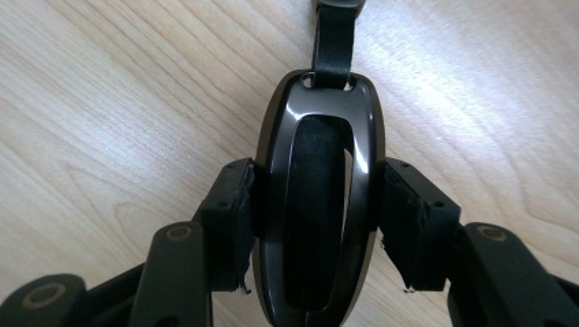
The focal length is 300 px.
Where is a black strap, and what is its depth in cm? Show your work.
Location: (333, 41)
Edge pixels: (315, 45), (352, 49)
Apparent size = sqrt((352 - 315)^2 + (49 - 45)^2) = 37 px
Real size: about 1.0 cm
Distance from the camera = focal length * real size / apparent size = 300 * 1.0 / 37 = 8.1 cm
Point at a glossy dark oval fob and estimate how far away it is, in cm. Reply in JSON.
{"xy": [317, 205], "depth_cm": 9.1}
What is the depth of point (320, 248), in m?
0.093
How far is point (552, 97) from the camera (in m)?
0.121
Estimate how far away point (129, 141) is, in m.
0.136
